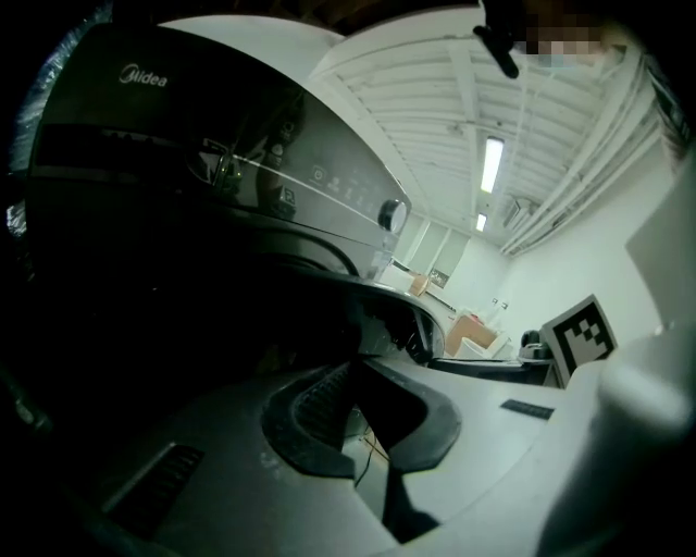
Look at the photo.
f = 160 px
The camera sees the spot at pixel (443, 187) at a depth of 3284 millimetres.
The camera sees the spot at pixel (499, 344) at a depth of 1489 millimetres.
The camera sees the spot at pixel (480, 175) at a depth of 1925 millimetres.
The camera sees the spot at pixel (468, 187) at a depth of 2660 millimetres.
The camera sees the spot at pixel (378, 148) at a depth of 2962 millimetres.
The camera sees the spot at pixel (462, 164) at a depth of 2118 millimetres.
